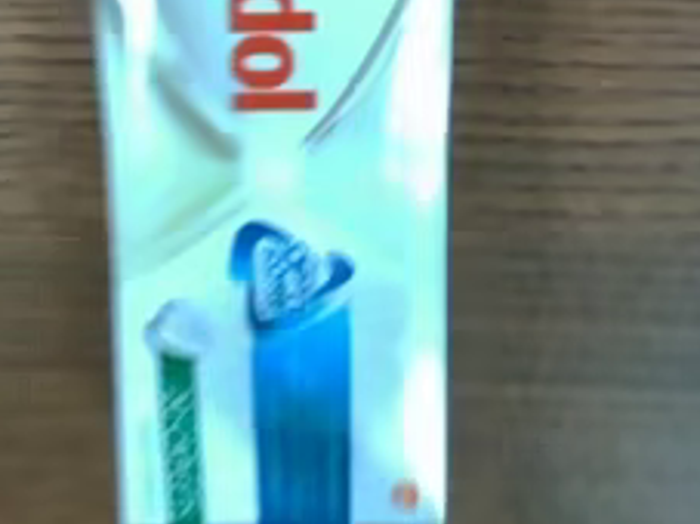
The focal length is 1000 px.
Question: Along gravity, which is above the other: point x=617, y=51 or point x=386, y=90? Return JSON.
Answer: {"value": "point x=386, y=90"}

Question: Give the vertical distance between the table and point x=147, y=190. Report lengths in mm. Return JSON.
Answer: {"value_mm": 27}

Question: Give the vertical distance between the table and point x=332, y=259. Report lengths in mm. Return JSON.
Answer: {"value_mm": 27}

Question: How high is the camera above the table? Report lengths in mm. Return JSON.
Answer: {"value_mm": 165}

